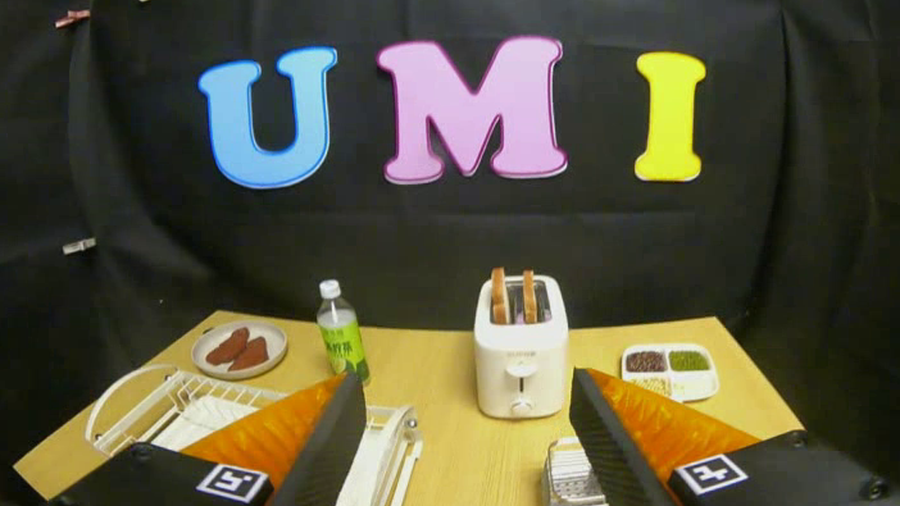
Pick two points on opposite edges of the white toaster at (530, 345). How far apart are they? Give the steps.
Physical span: about 11.8 cm
Opposite edges: (473, 345), (568, 345)
Apparent span = 568 - 473 = 95 px
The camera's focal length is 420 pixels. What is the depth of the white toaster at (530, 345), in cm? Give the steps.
Depth = focal length * physical span / apparent span = 420 * 11.8 / 95 = 52.2 cm
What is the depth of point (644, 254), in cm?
84.1
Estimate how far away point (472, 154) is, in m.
0.772
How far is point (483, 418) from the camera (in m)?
0.540
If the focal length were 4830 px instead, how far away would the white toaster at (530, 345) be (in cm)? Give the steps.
Depth = focal length * physical span / apparent span = 4830 * 11.8 / 95 = 599.9 cm
